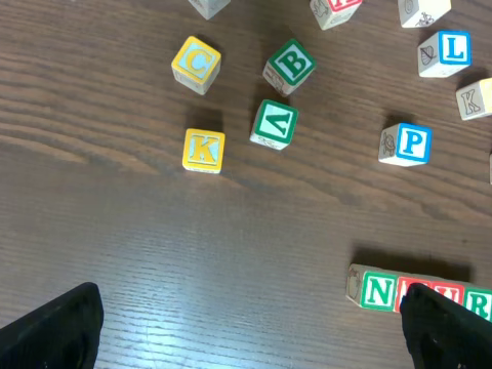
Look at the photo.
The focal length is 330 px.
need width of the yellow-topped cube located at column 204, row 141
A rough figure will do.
approximately 0.03 meters
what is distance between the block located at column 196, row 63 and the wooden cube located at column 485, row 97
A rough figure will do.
approximately 0.25 meters
